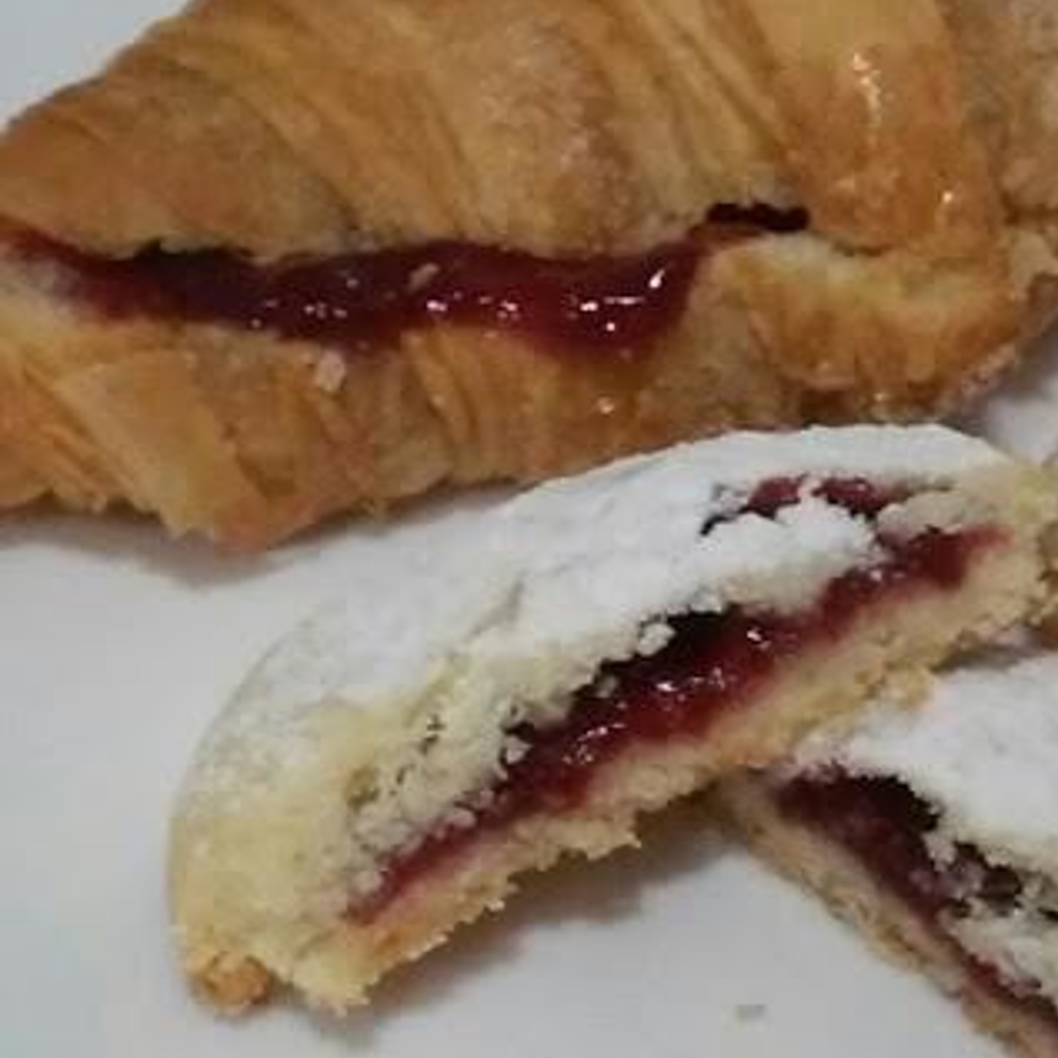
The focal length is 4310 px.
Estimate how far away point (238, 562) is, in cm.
34.7
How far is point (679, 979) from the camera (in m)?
0.32
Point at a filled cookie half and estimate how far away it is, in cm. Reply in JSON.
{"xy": [575, 682], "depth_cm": 32.0}
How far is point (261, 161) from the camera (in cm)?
34.5
